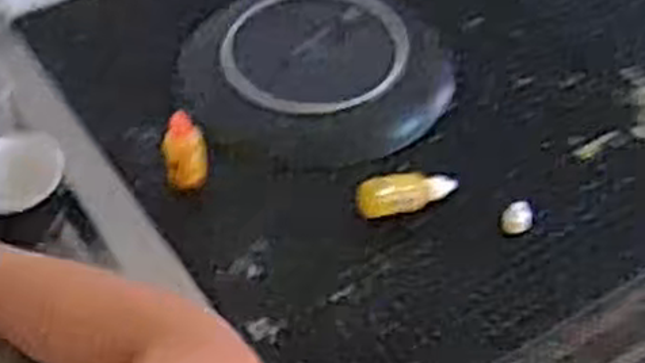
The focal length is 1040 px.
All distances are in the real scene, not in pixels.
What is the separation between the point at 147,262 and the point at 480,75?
0.360 m

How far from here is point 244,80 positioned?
38.70 inches

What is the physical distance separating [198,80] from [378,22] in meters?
0.180

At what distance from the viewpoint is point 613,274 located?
0.831 metres

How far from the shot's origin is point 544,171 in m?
0.912

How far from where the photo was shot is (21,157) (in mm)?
879

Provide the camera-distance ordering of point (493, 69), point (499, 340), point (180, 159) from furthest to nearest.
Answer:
point (493, 69)
point (180, 159)
point (499, 340)

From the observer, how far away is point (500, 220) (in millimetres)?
868

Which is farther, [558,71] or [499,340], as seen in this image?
[558,71]

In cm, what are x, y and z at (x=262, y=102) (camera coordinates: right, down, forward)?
(-5.6, -7.4, 97.6)

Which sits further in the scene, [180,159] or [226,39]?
[226,39]

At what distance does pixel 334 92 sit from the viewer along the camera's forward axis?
0.975 meters

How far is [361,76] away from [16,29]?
0.366 meters

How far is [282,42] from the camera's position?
998 mm

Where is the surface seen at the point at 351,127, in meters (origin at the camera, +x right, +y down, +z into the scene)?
(0.027, -0.049, 0.960)

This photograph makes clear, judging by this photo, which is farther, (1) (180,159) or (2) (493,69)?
(2) (493,69)

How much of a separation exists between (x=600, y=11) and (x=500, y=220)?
1.042 ft

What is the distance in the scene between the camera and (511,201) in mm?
879

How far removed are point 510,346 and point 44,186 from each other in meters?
0.409

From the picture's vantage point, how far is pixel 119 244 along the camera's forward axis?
2.848ft

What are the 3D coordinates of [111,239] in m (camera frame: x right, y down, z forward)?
(-0.177, 0.048, 0.872)

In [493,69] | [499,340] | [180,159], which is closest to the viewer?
[499,340]
